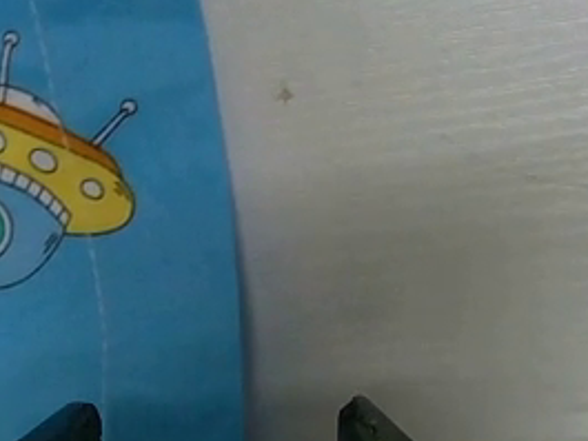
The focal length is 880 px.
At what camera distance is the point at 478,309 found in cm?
15.8

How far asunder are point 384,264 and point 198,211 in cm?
3.6

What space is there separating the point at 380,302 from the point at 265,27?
53 millimetres

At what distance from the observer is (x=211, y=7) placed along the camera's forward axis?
0.157 m

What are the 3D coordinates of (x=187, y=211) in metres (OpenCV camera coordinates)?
(-0.020, -0.002, 0.163)

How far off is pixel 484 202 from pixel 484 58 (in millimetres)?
24

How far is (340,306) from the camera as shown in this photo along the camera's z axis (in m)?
0.162

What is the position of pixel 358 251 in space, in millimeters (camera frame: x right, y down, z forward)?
(12, 6, 160)

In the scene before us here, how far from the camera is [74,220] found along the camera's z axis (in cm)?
16.9

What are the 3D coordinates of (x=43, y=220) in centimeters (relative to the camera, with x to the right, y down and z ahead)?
(-4.9, 0.0, 17.0)

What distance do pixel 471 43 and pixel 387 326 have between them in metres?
0.052

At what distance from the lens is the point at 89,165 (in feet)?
0.543

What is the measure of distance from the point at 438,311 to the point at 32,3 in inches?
3.67

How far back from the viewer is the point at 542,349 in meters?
0.157

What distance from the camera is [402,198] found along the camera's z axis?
15.7cm

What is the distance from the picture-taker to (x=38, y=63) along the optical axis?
0.164 m

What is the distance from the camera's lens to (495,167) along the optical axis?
154 mm
